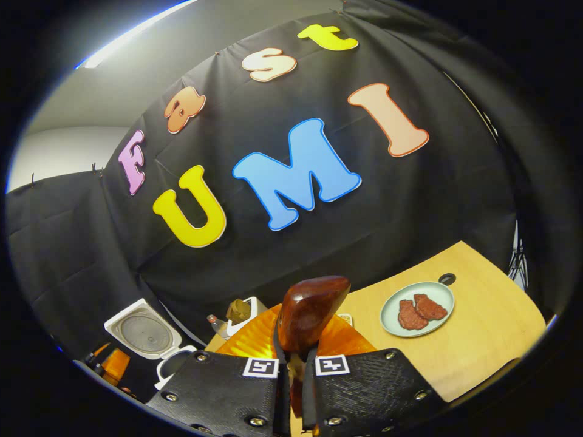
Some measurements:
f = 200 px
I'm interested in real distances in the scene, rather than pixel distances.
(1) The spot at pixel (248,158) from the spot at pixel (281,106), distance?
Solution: 24.4 cm
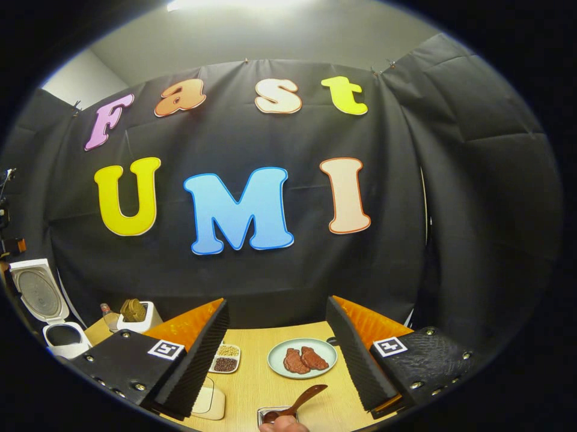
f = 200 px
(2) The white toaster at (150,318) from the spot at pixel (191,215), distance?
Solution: 43.3 cm
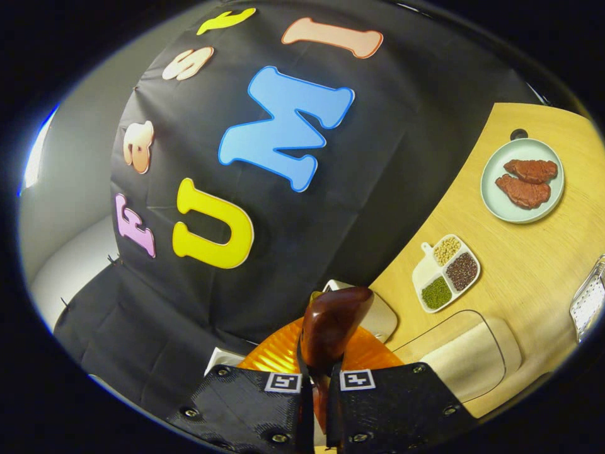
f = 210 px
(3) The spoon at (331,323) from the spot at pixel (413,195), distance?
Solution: 52.2 cm
